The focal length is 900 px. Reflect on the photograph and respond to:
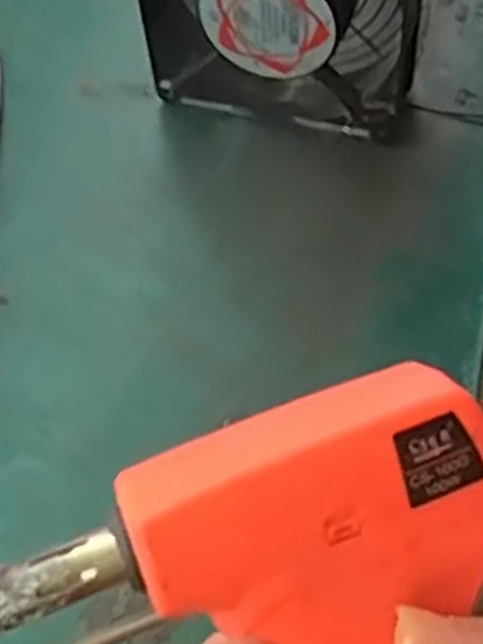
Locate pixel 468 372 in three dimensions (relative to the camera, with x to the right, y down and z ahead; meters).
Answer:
(0.087, 0.019, 0.352)

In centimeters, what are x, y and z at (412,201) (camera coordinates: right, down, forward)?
(7.7, -5.4, 40.1)

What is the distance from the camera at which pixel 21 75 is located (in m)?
0.460

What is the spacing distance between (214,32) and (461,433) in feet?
0.826

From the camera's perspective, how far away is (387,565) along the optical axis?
8.06 inches

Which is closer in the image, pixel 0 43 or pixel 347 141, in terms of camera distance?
pixel 347 141

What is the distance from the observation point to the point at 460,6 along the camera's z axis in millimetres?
467

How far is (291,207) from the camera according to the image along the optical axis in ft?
1.333

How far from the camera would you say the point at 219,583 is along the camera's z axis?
7.58 inches

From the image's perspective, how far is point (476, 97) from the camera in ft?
1.390

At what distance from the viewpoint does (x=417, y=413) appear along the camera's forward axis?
19.8cm

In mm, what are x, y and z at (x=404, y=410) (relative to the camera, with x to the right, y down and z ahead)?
(35, 19, 198)

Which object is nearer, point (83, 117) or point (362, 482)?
point (362, 482)

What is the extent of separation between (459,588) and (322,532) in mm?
38

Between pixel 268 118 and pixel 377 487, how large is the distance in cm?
26.5

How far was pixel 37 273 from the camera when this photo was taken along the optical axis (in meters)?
0.391

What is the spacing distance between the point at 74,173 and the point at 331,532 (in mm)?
270

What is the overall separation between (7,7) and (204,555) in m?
0.396

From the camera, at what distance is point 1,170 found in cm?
42.4

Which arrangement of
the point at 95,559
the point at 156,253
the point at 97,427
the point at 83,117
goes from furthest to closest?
the point at 83,117 → the point at 156,253 → the point at 97,427 → the point at 95,559

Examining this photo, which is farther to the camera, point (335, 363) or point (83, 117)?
point (83, 117)

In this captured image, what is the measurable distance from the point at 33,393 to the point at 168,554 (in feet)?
0.596

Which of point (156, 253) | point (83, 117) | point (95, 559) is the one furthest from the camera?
point (83, 117)
